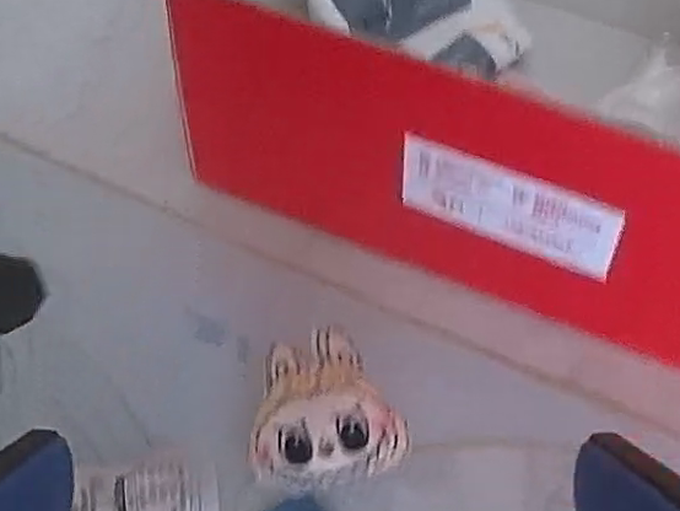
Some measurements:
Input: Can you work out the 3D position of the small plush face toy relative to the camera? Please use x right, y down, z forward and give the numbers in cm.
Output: -0.1, 6.3, 29.0
